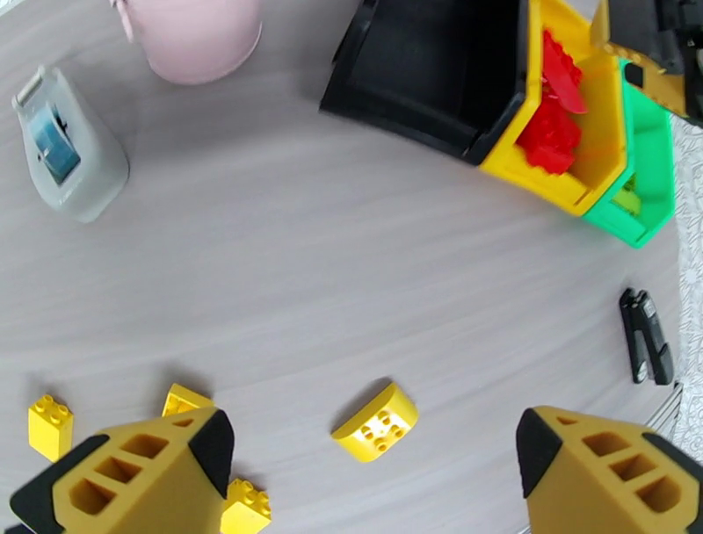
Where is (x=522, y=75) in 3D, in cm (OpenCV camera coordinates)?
(10.7, -12.4, 20.7)

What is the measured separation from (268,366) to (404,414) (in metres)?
0.10

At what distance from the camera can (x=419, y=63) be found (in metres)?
0.26

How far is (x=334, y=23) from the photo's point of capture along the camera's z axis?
0.25 metres

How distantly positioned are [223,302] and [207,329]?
0.02m

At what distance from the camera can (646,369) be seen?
1.206 ft

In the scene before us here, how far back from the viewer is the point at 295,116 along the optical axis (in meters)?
0.24

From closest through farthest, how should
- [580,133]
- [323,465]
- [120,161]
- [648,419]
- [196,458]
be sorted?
[196,458] < [120,161] < [323,465] < [580,133] < [648,419]

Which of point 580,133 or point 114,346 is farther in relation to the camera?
point 580,133

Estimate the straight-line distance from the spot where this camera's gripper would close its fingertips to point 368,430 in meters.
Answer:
0.16

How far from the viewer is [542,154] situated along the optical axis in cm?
23.4

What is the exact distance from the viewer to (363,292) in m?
0.26

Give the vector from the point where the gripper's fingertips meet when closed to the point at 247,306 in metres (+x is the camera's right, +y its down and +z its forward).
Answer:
(-0.078, -0.018, 0.143)

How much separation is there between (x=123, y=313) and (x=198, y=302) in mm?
56

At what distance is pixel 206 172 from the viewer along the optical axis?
22.3 cm

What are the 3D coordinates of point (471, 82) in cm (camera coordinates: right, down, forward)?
(8.8, -14.4, 26.5)

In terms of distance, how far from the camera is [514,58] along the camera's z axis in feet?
0.69

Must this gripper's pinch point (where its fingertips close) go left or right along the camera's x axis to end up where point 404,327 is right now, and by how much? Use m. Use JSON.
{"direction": "right", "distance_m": 0.028}

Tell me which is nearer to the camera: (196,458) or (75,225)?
(196,458)

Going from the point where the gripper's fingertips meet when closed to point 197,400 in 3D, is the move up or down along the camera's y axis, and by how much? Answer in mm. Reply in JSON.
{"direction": "down", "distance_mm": 42}

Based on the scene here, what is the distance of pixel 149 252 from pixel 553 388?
37.5cm

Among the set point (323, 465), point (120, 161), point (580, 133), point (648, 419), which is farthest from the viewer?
point (648, 419)

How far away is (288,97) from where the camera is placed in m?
0.24

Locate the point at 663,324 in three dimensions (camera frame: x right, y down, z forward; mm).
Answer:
(460, 99, 406)

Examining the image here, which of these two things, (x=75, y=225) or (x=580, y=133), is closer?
(x=75, y=225)

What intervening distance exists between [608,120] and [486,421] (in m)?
0.29

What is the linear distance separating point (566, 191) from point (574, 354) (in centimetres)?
17.6
